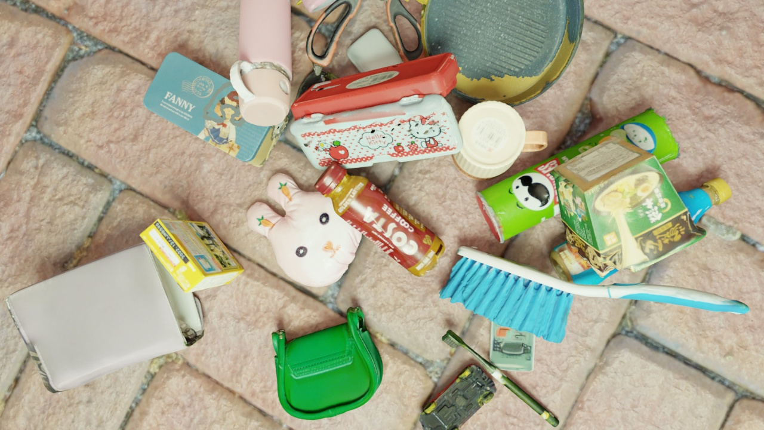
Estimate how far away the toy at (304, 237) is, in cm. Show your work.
Edge pixels: (268, 181), (346, 270)
Actual span ≈ 15.5 cm
Apparent span = √((346 - 268)² + (270 - 181)²) = 118 px
Focal length ≈ 550 px
Distance from the camera = focal length × actual span / apparent span = 550 × 15.5 / 118 = 72.2 cm
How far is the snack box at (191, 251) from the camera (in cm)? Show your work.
Edge pixels: (160, 218), (215, 287)
Actual span ≈ 10.9 cm
Apparent span = √((215 - 160)² + (287 - 218)²) = 88 px
Distance from the camera = focal length × actual span / apparent span = 550 × 10.9 / 88 = 68.1 cm
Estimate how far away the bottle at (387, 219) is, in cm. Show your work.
Edge pixels: (322, 174), (436, 264)
Actual span ≈ 17.9 cm
Apparent span = √((436 - 322)² + (264 - 174)²) = 145 px
Distance from the camera = focal length × actual span / apparent span = 550 × 17.9 / 145 = 67.9 cm
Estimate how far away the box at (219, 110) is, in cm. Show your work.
Edge pixels: (154, 76), (276, 143)
Actual span ≈ 18.4 cm
Apparent span = √((276 - 154)² + (143 - 76)²) = 139 px
Distance from the camera = focal length × actual span / apparent span = 550 × 18.4 / 139 = 72.8 cm
